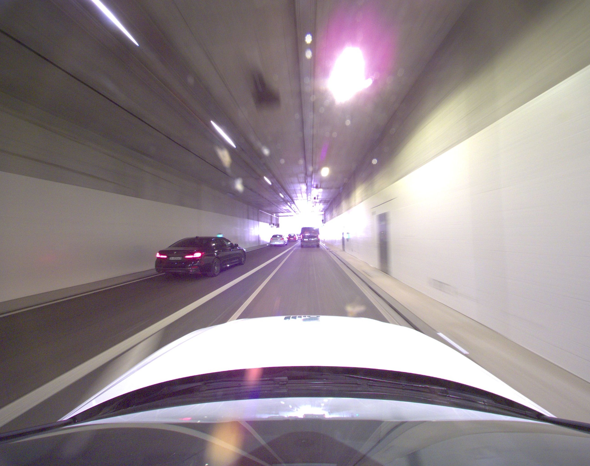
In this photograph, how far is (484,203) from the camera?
11.1ft

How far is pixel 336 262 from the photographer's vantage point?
11.7 m

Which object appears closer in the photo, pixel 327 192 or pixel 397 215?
pixel 397 215

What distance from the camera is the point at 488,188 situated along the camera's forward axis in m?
3.31

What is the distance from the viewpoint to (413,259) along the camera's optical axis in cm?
580

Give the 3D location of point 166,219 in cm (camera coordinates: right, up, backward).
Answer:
(-648, 58, -1078)

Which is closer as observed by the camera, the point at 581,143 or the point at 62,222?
the point at 581,143

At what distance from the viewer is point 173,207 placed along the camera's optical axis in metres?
11.3

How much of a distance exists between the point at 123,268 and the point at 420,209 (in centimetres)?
1017

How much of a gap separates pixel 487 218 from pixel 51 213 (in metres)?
10.1

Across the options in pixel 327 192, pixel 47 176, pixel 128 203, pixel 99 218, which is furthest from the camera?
pixel 327 192

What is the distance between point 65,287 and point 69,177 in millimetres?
3212

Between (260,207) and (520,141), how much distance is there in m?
27.7

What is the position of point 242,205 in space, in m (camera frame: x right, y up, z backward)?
(-5.63, 2.56, -21.95)

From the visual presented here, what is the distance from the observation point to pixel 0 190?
202 inches

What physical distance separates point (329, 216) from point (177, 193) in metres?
19.8

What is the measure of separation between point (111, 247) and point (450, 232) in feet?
33.6

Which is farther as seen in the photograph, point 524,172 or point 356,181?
point 356,181

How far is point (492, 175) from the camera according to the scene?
10.6 feet

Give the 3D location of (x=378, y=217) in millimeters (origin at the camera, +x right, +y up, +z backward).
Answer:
(3060, 546, -8495)

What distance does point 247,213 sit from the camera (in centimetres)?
2337

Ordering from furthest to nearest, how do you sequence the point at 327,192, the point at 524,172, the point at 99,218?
the point at 327,192 > the point at 99,218 > the point at 524,172

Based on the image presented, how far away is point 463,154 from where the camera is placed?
3.81 m
